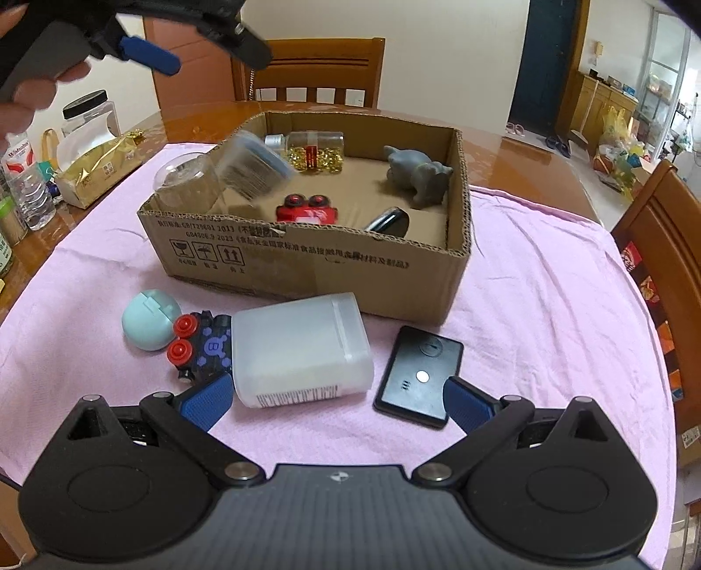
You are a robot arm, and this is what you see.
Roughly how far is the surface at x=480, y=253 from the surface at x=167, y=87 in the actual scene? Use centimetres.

180.7

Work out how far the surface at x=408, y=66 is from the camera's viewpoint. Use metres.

1.577

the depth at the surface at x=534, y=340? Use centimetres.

23.3

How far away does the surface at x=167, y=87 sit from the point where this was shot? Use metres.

1.284

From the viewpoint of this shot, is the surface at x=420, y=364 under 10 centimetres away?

no

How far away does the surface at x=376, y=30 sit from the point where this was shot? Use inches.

56.6

